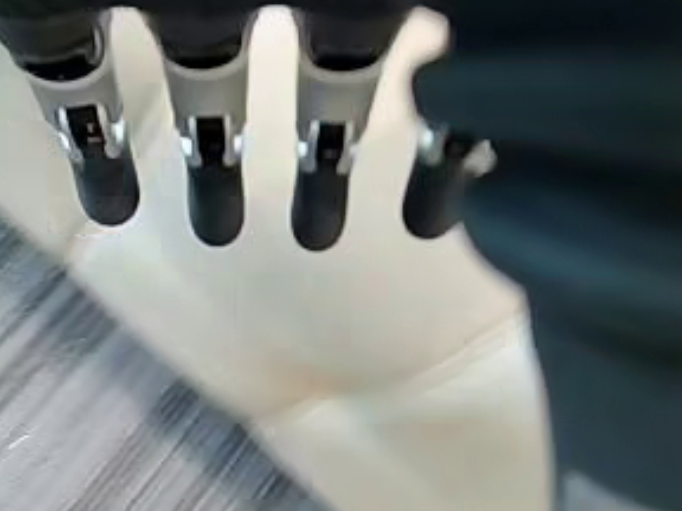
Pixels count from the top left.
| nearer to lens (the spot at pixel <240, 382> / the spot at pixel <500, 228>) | spot at pixel <500, 228> |
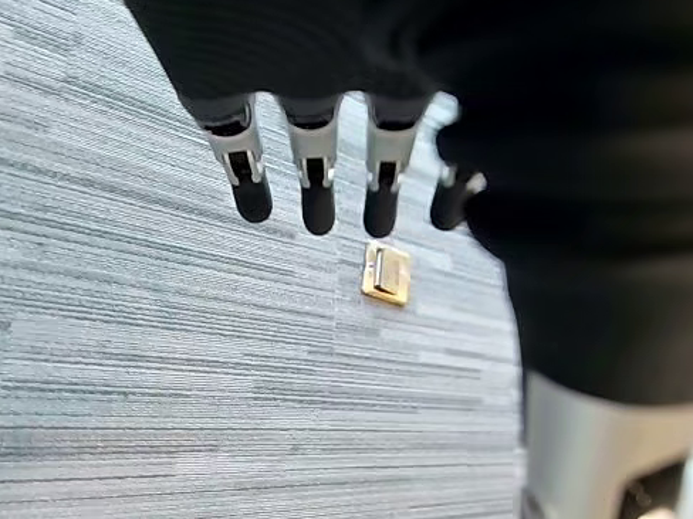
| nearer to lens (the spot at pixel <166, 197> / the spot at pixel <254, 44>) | spot at pixel <254, 44> |
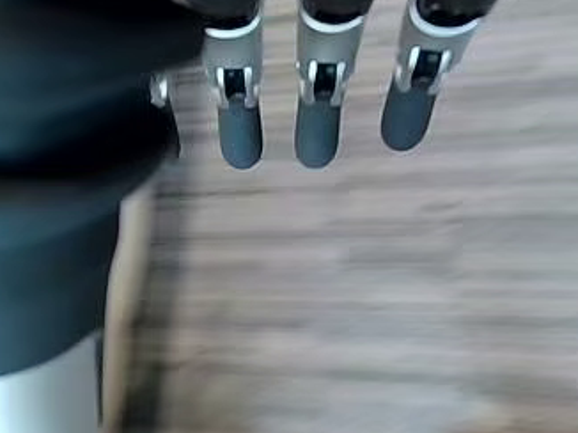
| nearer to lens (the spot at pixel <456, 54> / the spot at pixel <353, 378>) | spot at pixel <456, 54> |
